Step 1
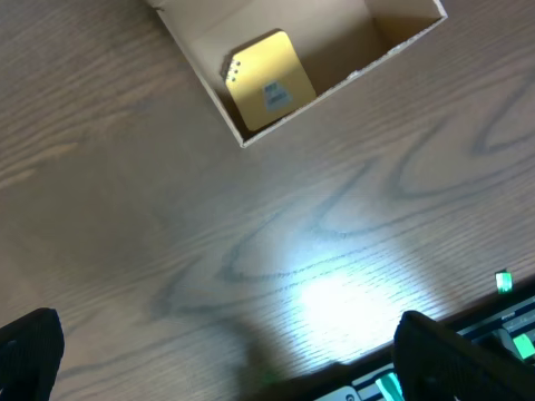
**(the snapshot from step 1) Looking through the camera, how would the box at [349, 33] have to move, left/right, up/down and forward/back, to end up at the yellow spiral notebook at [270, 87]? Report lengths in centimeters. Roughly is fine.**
left by 8 centimetres / down by 6 centimetres / forward by 0 centimetres

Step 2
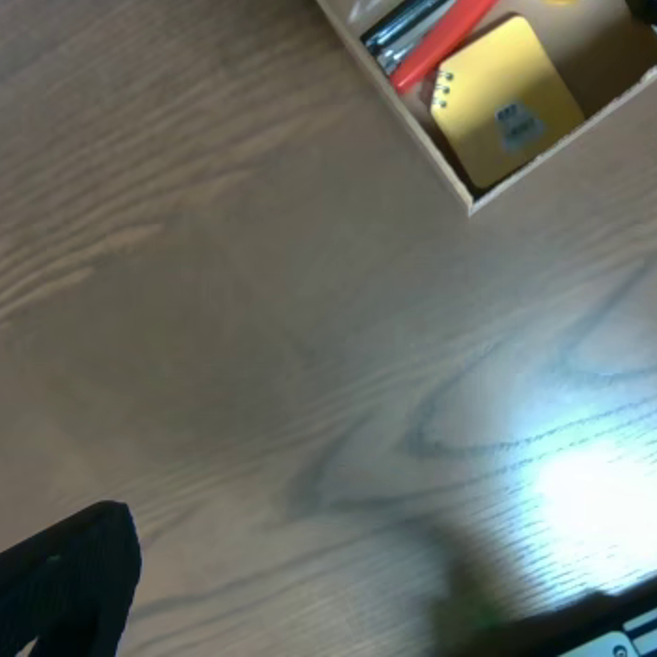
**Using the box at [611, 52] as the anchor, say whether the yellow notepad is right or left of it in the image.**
left

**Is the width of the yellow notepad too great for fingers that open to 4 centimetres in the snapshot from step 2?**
yes

